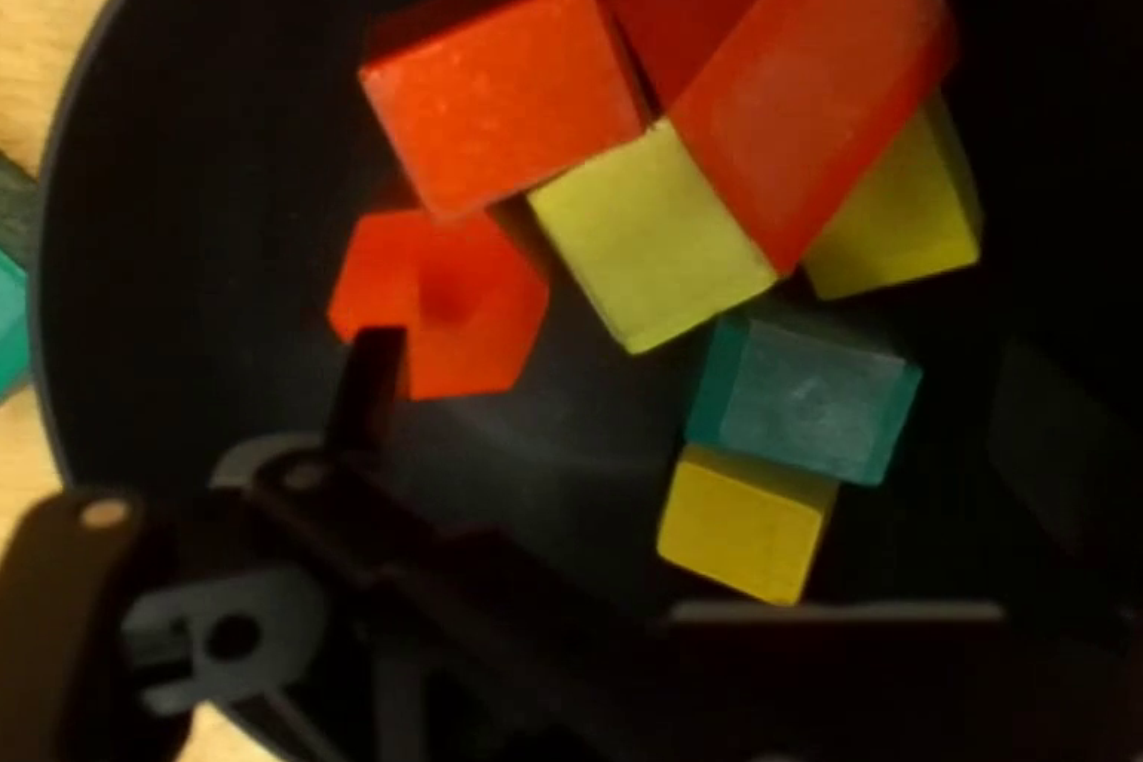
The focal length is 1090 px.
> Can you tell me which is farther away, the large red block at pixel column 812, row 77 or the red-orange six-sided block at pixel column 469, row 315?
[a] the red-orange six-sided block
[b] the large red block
[a]
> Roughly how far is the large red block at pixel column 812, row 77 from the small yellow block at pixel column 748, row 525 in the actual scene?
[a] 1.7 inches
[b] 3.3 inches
[b]
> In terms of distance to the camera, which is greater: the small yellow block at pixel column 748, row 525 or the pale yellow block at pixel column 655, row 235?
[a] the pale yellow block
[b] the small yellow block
[b]
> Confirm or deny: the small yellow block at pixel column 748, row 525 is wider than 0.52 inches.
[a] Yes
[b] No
[a]
